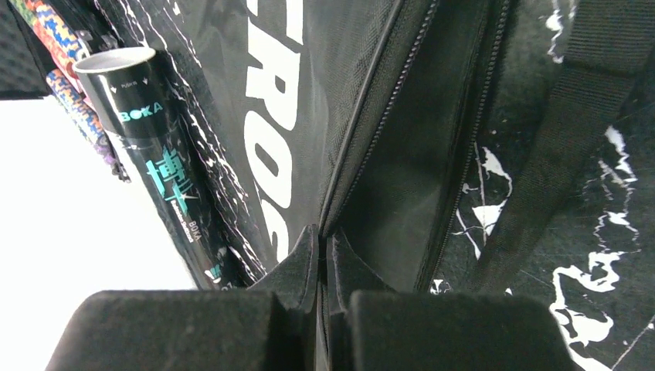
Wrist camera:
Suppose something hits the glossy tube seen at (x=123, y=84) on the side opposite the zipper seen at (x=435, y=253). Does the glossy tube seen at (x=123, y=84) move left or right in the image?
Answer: right
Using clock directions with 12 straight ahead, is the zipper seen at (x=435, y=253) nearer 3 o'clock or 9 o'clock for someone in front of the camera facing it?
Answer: 9 o'clock
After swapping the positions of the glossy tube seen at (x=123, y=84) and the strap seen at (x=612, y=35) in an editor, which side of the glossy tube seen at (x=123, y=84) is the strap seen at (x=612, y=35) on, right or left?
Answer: left
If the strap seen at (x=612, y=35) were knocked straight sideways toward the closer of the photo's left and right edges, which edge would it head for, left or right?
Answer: right
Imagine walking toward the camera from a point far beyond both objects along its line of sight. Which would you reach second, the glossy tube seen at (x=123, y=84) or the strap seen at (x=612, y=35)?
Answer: the strap
